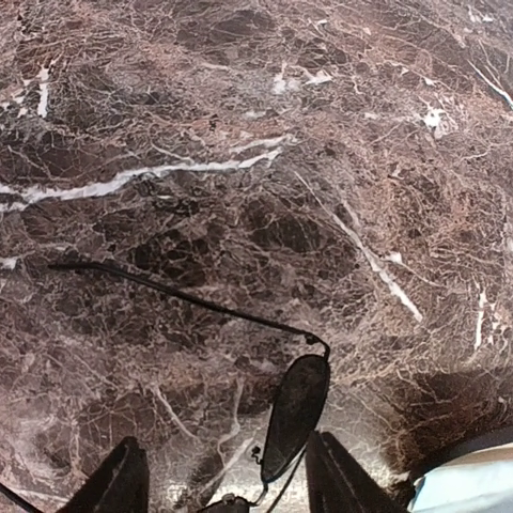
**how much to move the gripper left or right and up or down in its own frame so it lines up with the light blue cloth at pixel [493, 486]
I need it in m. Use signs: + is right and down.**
0.19, 0.13

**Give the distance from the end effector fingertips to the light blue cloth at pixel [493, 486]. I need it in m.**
0.23

